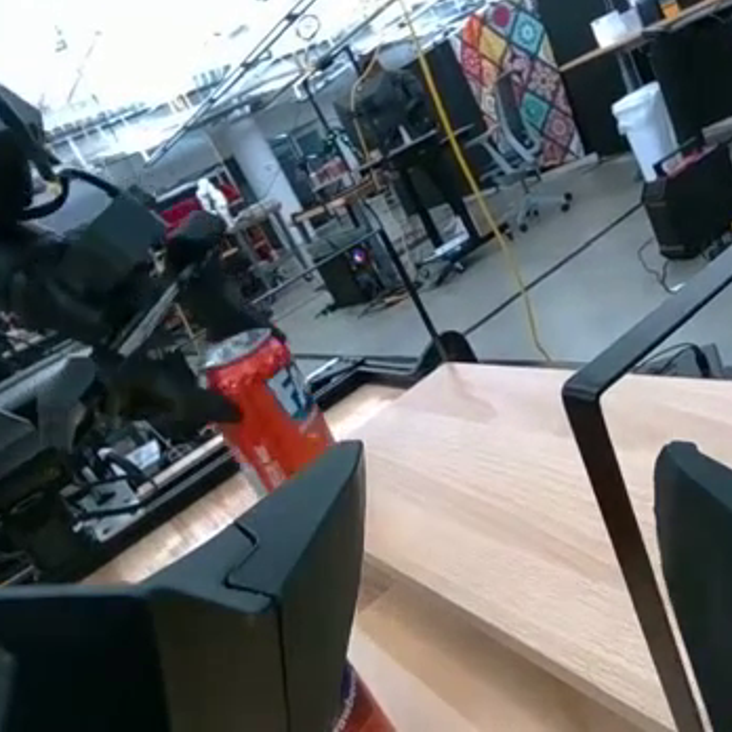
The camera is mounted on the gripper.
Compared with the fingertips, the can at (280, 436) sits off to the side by 12.1 centimeters left.
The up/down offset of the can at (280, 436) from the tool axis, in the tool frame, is 14.9 centimeters down.
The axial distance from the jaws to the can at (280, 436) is 30.0 centimeters.
